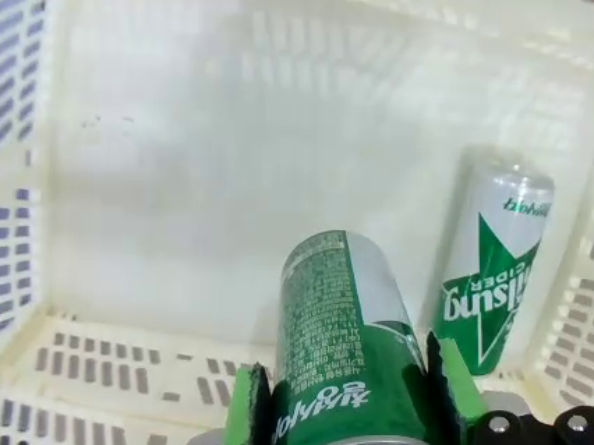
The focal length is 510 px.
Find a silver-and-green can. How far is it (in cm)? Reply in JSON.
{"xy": [508, 202], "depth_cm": 27.1}
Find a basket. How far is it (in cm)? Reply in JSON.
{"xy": [142, 94], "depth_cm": 28.3}
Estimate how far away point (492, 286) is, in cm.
28.8
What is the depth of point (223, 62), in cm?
28.0
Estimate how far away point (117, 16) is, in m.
0.264
